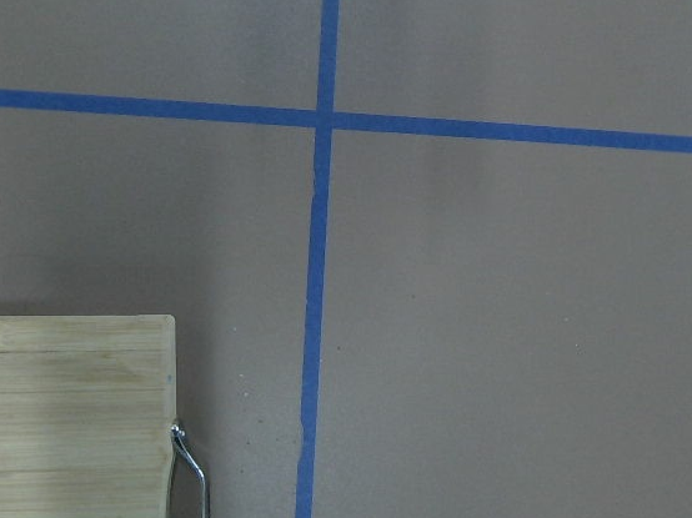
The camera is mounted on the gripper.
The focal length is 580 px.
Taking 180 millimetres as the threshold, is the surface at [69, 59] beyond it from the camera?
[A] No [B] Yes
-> [B]
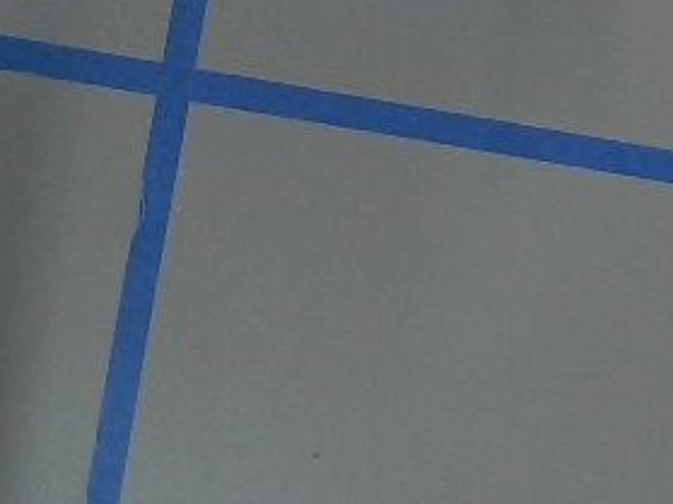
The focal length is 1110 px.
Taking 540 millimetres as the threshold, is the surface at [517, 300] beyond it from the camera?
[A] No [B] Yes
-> [A]
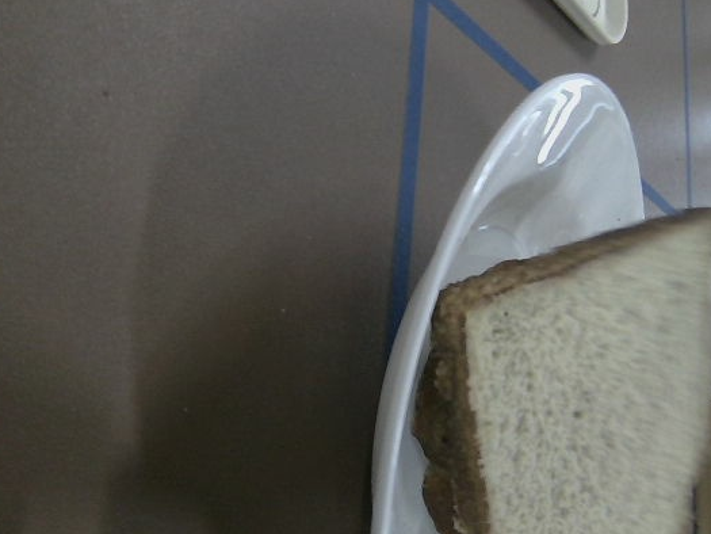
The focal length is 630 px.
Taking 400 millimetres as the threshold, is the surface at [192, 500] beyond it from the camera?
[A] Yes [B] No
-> [B]
